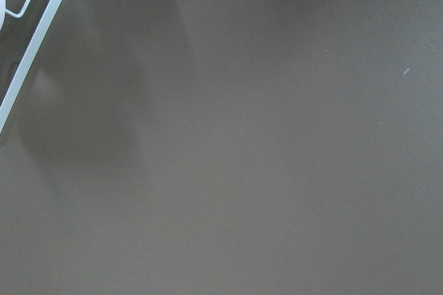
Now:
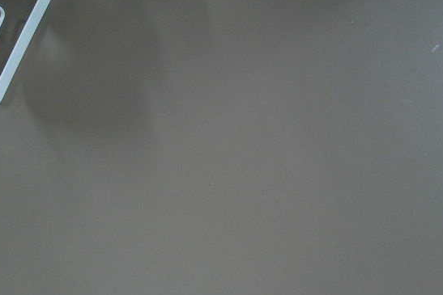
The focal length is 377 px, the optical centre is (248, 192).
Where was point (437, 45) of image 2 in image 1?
[408, 69]
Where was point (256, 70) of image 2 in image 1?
[237, 100]
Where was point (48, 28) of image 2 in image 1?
[40, 69]
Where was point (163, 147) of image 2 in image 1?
[152, 176]
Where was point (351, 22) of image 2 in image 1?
[325, 51]
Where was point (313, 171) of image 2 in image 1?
[296, 193]
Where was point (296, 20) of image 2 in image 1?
[272, 52]
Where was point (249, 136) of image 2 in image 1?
[234, 162]
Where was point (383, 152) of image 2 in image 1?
[362, 172]
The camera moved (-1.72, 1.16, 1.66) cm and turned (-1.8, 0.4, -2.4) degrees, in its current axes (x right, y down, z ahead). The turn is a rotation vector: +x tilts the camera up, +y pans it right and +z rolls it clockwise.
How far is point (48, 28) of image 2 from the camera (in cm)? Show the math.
In image 1: (40, 69)
Lens distortion: small
With the camera's turn undone = (40, 69) rotated by (1.8, -0.4, 2.4) degrees = (40, 46)
Disparity in y = 46 − 28 = 18 px
Pixels from centre = 46 − 192 = -146 px
Depth = (focal length × move down − pixels from centre × move ahead) ÷ disparity = (377 × 1.16 − (-146) × 1.66) ÷ 18 = (437.32 − (-242.36)) ÷ 18 = 679.68 ÷ 18 = 37.8 cm
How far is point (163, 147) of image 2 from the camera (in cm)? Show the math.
In image 1: (152, 176)
Lens distortion: small
With the camera's turn undone = (152, 176) rotated by (1.8, -0.4, 2.4) degrees = (150, 160)
Disparity in x = 150 − 163 = -13 px
Pixels from centre = 150 − 248 = -98 px
Depth = (focal length × move right − pixels from centre × move ahead) ÷ disparity = (377 × (-1.72) − (-98) × 1.66) ÷ (-13) = (-648.44 − (-162.68)) ÷ (-13) = -485.76 ÷ (-13) = 37.4 cm
